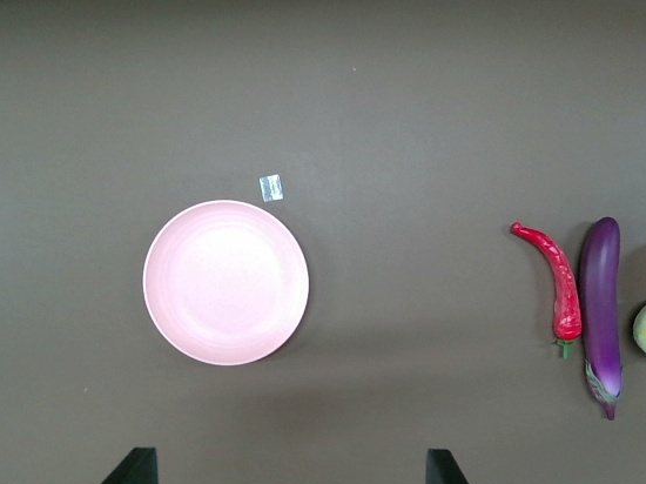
tool tip to the pale pink round plate at [227, 282] along axis = 39.7 centimeters
sideways and up-down fingertip shift to the pale pink round plate at [227, 282] = 10.6 centimeters to the left and 3.3 centimeters up
